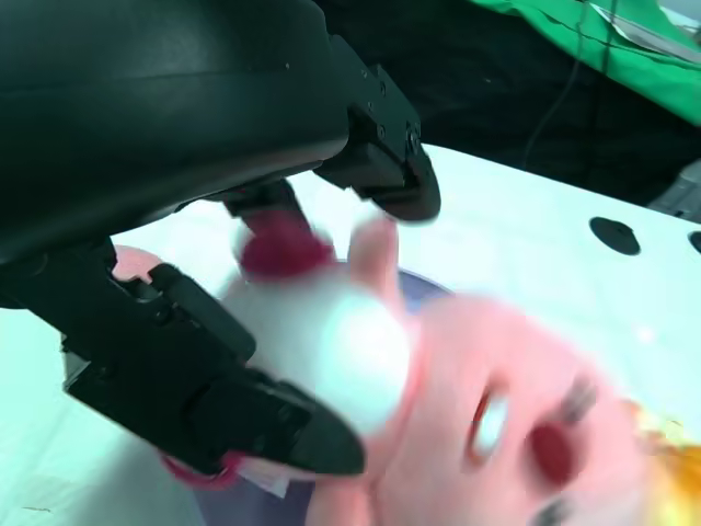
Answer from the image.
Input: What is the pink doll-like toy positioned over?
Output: The pink toy is over a bluish-purple object on the white surface.
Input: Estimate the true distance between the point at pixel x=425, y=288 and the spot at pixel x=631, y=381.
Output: 17.4 centimeters.
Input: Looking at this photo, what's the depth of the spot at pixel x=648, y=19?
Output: 89.7 centimeters.
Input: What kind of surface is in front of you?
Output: A white tabletop
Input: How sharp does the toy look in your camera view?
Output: Blurry
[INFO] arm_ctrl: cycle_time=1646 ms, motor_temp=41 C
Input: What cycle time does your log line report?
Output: The log reports a cycle time of 1646 ms.
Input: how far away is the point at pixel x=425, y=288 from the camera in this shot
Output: 29.4 centimeters.
